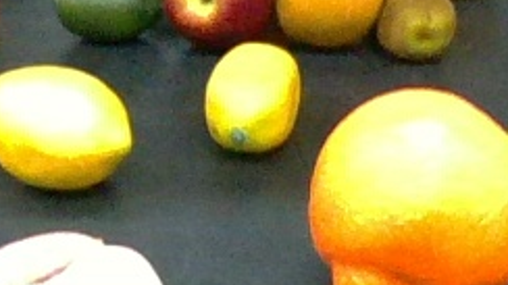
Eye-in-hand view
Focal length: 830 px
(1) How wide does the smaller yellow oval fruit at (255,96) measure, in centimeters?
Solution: 5.6
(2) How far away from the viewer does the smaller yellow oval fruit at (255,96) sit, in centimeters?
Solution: 47.0
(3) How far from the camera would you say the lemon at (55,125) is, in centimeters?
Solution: 42.4
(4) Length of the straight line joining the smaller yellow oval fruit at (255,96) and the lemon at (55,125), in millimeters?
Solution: 112
